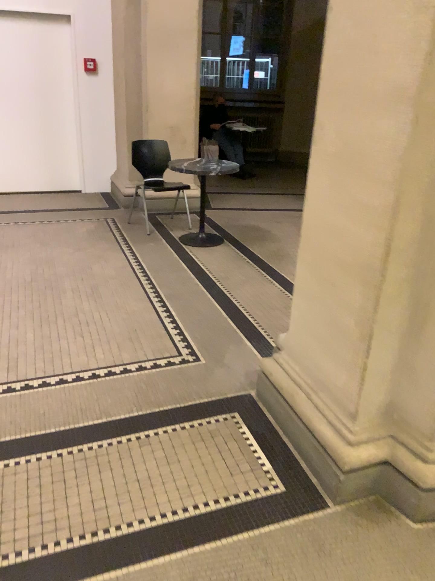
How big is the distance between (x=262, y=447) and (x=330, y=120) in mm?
1323

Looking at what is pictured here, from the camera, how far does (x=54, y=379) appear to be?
7.93ft

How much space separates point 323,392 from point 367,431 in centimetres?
24

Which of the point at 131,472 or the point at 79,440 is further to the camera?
the point at 79,440

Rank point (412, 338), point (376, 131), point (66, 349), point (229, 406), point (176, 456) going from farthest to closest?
point (66, 349)
point (229, 406)
point (176, 456)
point (412, 338)
point (376, 131)

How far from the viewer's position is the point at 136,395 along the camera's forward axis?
2.33 meters

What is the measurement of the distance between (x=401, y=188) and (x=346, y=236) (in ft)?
0.91

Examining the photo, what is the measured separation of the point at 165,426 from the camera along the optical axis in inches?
84.0

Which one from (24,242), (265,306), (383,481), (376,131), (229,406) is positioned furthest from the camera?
(24,242)

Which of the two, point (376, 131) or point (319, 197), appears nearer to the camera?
point (376, 131)

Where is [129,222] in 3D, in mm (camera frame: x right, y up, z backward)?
(-907, 639, -4992)

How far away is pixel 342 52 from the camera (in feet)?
5.32

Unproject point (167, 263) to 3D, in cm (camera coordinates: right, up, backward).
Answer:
(-40, 17, -398)

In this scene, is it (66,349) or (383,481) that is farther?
(66,349)

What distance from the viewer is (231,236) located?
15.6ft

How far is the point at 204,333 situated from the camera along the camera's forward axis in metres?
2.93

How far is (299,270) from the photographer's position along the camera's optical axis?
6.67 ft

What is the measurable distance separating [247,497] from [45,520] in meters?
0.72

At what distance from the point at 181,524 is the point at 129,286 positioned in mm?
2098

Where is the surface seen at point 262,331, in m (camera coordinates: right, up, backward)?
(0.29, -0.29, -2.99)

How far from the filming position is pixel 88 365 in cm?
255

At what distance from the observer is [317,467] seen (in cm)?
187

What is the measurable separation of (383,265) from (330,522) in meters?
0.93
